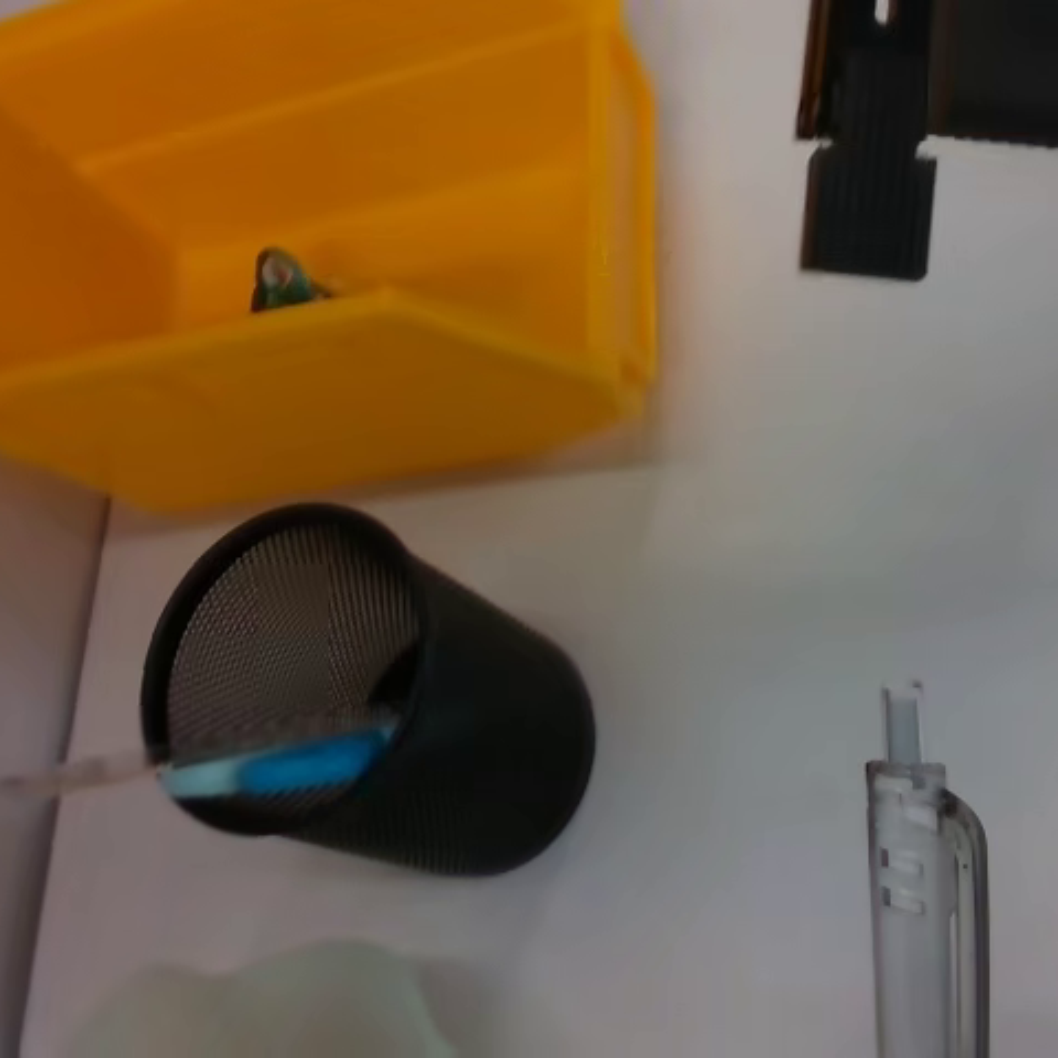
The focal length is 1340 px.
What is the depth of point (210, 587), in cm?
35.0
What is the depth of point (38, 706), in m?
0.470
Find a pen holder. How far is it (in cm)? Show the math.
Position in the image: (309, 629)
Opposite edges: (154, 644), (593, 729)
Apparent size = sqrt((593 - 154)^2 + (729 - 644)^2) = 447 px
Actual size: about 12.7 cm
Depth = focal length * actual size / apparent size = 1340 * 12.7 / 447 = 38.1 cm
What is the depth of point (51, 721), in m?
0.475
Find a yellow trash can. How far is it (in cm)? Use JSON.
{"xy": [446, 155], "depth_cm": 47.6}
